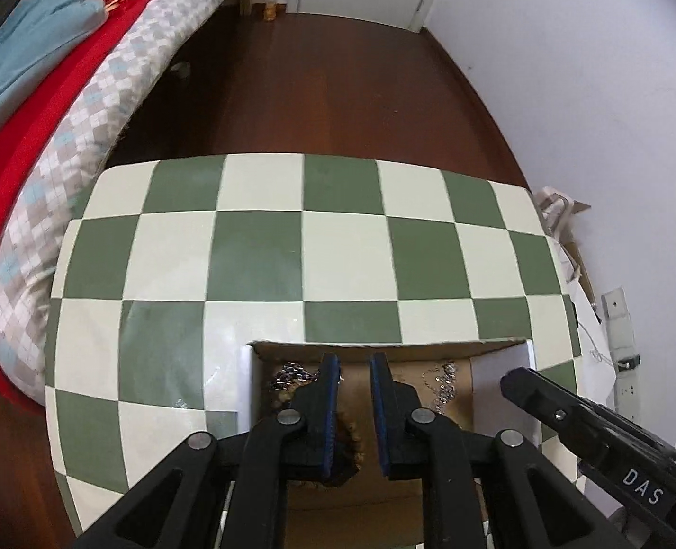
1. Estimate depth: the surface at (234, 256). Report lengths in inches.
8.4 inches.
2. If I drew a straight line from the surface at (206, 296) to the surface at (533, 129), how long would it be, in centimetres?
118.0 centimetres.
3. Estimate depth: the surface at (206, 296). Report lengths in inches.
7.8 inches.
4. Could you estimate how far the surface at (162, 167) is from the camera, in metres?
0.231 metres.
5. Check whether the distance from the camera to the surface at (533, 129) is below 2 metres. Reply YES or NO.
YES.
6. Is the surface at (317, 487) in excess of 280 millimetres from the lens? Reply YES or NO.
NO.
